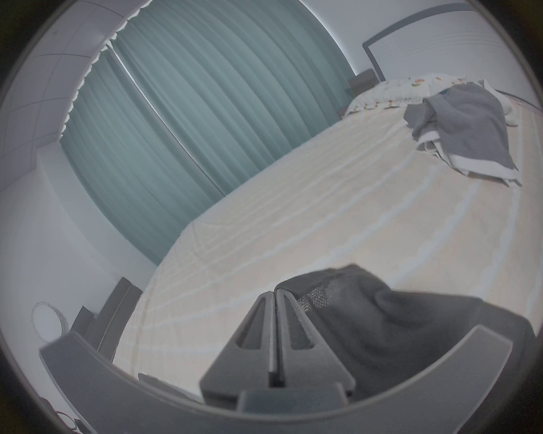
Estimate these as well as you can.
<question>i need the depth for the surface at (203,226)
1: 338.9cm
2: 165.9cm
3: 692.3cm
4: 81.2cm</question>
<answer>4</answer>
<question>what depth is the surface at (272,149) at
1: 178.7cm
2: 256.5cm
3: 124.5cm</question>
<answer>3</answer>
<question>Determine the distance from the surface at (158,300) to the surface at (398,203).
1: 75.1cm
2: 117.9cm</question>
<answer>1</answer>
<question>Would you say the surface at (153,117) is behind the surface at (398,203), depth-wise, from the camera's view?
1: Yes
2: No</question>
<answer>1</answer>
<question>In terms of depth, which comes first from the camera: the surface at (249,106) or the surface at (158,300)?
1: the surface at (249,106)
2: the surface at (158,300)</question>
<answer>2</answer>
